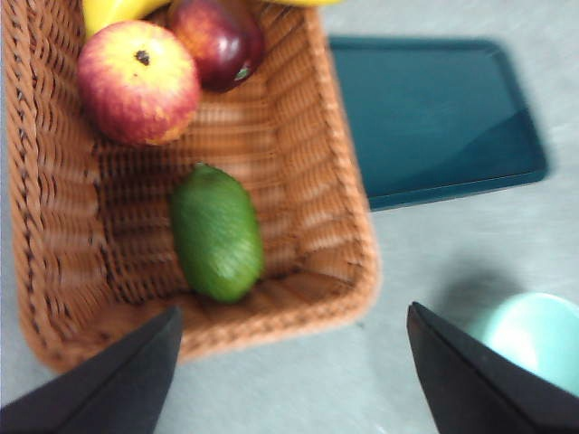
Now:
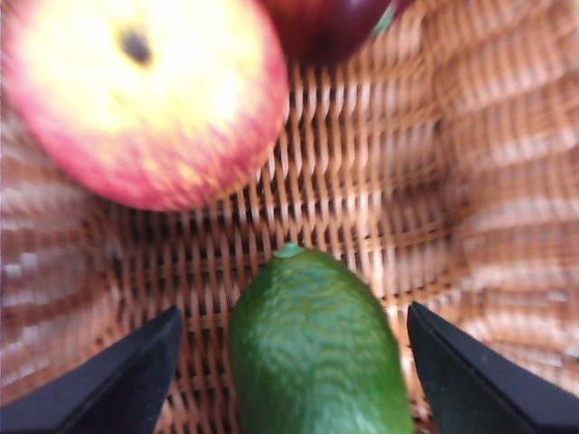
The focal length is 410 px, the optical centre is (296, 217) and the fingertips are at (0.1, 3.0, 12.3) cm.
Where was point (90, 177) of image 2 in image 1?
[114, 108]
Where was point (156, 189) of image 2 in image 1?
[144, 117]
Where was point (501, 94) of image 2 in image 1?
[298, 109]
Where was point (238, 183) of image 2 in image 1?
[177, 126]
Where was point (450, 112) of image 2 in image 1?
[279, 122]
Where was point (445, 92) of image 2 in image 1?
[277, 113]
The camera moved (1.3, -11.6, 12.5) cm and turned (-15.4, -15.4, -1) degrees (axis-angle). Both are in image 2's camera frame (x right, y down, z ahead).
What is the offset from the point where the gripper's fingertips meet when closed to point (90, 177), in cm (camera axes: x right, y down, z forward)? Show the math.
Match in image 1: (114, 108)
Lens distortion: small
Corrected for the turn = (114, 108) rotated by (15.4, 15.4, 1) degrees = (225, -10)
Shift in y = -10 - 177 = -187 px
Pixels from centre = -10 - 217 = -227 px
Depth = (focal length · move down - pixels from centre · move ahead) / shift = (410 · (-11.6) - (-227) · 12.5) / (-187) = (-4756 - (-2837.5)) / (-187) = -1918.5 / (-187) = 10.3 cm
Right of the camera = (x - centre x) · depth / focal length = (90 - 296) · 10.3 / 410 = -5.2 cm
Down from the camera = (y - centre y) · depth / focal length = (177 - 217) · 10.3 / 410 = -1.0 cm
Offset = (right, down, depth) - fingertips = (-5.2, -1.0, 10.3) - (0.1, 3.0, 12.3) = (-5.3, -4.0, -2.0) cm
Between the fingers? no
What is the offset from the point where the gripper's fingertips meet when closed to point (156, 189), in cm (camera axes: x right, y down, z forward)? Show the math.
Match in image 1: (144, 117)
Lens distortion: small
Corrected for the turn = (144, 117) rotated by (15.4, 15.4, 1) degrees = (254, -3)
Shift in y = -3 - 189 = -192 px
Pixels from centre = -3 - 217 = -220 px
Depth = (focal length · move down - pixels from centre · move ahead) / shift = (410 · (-11.6) - (-220) · 12.5) / (-192) = (-4756 - (-2750)) / (-192) = -2006 / (-192) = 10.4 cm
Right of the camera = (x - centre x) · depth / focal length = (156 - 296) · 10.4 / 410 = -3.6 cm
Down from the camera = (y - centre y) · depth / focal length = (189 - 217) · 10.4 / 410 = -0.7 cm
Offset = (right, down, depth) - fingertips = (-3.6, -0.7, 10.4) - (0.1, 3.0, 12.3) = (-3.7, -3.7, -1.9) cm
Between the fingers? no
